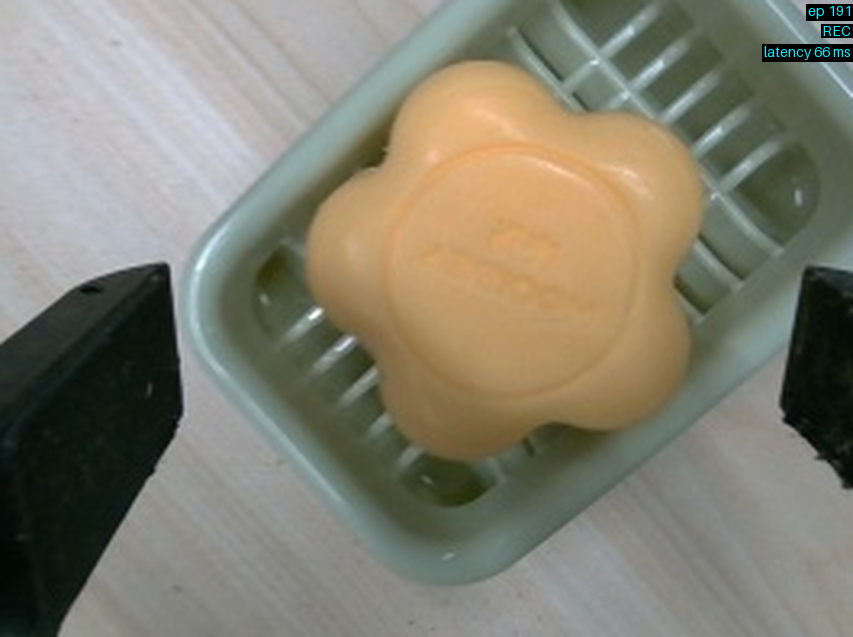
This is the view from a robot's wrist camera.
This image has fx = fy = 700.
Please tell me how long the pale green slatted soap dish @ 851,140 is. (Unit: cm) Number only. 12.1
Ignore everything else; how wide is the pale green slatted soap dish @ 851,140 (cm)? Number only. 8.6
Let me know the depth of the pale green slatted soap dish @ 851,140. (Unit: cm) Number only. 12.3
